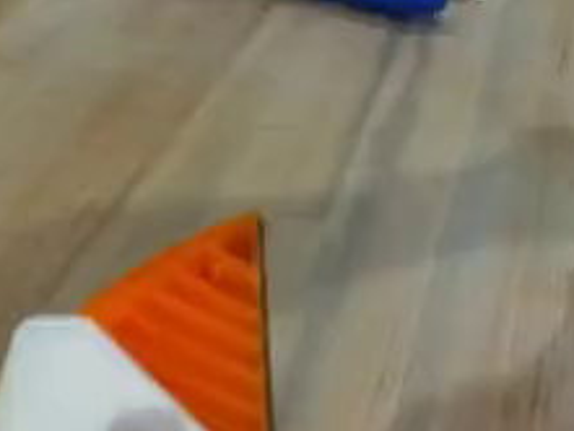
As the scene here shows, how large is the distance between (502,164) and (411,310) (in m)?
0.142

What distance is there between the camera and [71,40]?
0.553 m

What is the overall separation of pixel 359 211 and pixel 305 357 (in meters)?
0.106

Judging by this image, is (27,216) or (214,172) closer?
(27,216)

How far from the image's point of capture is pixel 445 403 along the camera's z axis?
1.244 feet

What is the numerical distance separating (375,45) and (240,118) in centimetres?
13.8

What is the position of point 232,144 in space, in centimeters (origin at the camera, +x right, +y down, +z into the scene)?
(-2.9, -3.8, 49.8)

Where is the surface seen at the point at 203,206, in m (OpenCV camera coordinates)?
(-0.040, -0.004, 0.452)

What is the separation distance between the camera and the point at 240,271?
149 millimetres

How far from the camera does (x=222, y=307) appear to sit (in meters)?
0.140

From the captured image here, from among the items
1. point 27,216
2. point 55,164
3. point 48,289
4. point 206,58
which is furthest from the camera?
point 206,58

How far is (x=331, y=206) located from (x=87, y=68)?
0.553 feet

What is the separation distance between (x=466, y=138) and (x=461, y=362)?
0.579 feet

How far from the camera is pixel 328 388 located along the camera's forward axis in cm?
37.5

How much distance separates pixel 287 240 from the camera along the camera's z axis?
1.448ft

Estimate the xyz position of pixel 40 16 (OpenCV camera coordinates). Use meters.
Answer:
(-0.149, -0.120, 0.568)

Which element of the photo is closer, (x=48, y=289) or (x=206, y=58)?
(x=48, y=289)

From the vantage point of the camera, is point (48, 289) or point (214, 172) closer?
point (48, 289)

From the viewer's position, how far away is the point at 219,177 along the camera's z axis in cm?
47.1

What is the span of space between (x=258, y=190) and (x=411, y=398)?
140 mm

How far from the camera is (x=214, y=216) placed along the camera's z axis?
447mm

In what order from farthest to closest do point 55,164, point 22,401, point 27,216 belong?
point 55,164 > point 27,216 > point 22,401

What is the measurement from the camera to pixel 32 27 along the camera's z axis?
1.834 feet
